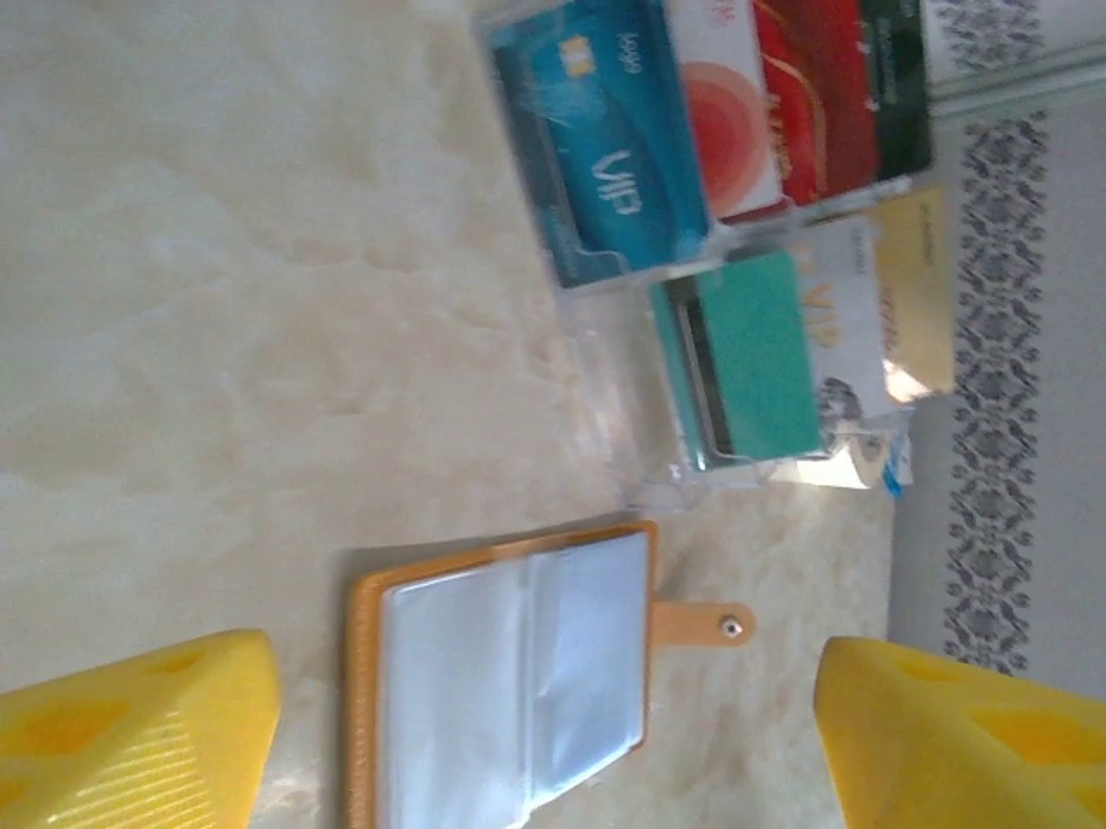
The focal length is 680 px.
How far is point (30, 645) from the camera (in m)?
0.14
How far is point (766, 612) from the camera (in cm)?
42.6
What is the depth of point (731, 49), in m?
0.23
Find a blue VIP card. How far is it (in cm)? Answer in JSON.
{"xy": [590, 82], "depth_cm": 22.4}
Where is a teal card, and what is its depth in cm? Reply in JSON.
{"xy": [731, 332], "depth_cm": 26.5}
